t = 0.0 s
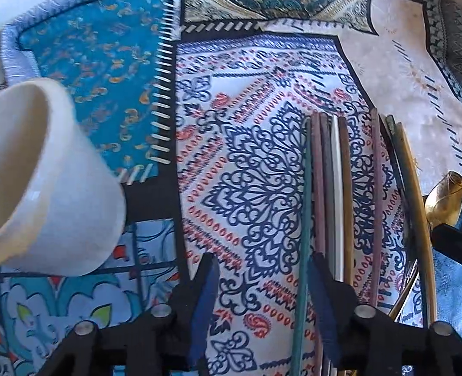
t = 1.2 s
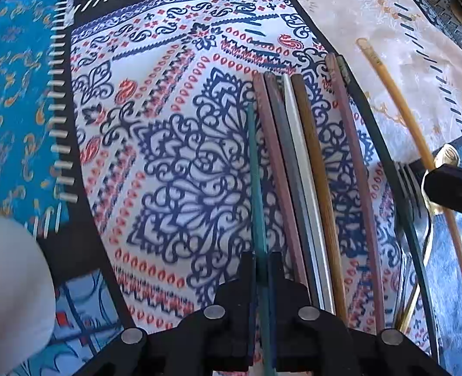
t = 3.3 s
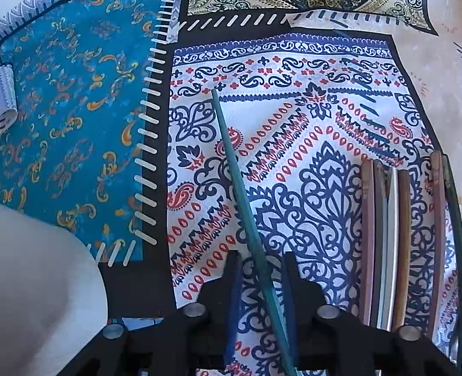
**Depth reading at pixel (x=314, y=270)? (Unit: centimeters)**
Along the camera's viewing axis, pixel (x=314, y=270) is 12.3 cm out.

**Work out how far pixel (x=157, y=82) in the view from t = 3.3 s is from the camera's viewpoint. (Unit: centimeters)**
Measured from the camera, pixel (x=157, y=82) in the view from t = 3.3 s is 16.2 cm away.

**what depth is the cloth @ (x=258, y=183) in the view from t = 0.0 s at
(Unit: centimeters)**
Judging by eye, the cloth @ (x=258, y=183) in the view from t = 0.0 s is 18.0 cm from the camera.

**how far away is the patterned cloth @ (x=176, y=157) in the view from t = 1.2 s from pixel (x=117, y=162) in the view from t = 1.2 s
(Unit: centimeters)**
Going straight from pixel (x=117, y=162) in the view from t = 1.2 s to the patterned cloth @ (x=176, y=157) in the view from t = 1.2 s covers 3.2 cm.

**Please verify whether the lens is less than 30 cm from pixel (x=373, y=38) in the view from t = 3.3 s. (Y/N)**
Y

